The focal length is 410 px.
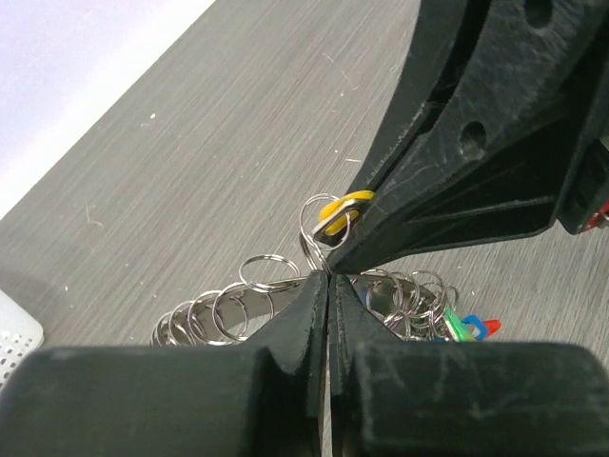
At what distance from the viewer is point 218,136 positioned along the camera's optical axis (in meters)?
0.512

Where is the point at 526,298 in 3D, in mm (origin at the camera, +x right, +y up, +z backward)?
(158, -50, -281)

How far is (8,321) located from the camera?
1.265 ft

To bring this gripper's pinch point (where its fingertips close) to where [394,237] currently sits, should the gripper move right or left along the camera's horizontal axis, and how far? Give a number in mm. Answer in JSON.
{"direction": "right", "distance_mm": 23}

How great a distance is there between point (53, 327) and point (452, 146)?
0.463m

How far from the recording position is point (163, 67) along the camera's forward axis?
65.6 centimetres

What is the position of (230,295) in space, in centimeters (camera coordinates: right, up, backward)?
(-2.8, -2.6, -16.2)

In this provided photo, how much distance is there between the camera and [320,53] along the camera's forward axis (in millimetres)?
529

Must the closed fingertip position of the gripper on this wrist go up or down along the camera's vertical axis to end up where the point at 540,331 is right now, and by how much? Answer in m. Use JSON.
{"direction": "down", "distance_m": 0.051}

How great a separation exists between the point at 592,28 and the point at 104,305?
455 mm

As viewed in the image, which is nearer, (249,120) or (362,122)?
(362,122)

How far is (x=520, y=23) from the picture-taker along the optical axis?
0.073 metres

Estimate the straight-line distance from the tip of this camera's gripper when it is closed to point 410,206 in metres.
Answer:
0.046

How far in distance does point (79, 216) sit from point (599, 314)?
21.61 inches

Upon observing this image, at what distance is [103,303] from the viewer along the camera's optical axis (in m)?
0.431

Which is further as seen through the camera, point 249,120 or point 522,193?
point 249,120

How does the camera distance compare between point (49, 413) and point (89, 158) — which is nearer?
point (49, 413)

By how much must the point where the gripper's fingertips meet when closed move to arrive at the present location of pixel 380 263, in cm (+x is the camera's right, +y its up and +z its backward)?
(2.0, 0.6, -0.5)

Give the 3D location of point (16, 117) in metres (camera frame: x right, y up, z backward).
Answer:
(-0.394, 0.152, -0.589)

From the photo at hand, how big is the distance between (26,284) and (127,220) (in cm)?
13.7

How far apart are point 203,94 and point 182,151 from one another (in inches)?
4.09

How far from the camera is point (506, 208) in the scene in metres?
0.124

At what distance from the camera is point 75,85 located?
630 mm

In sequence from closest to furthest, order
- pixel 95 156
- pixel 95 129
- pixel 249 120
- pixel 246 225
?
pixel 246 225 < pixel 249 120 < pixel 95 156 < pixel 95 129

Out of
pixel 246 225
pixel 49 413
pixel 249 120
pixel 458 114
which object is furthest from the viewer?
pixel 249 120

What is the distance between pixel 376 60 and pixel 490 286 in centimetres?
31.0

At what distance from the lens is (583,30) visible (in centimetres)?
6.3
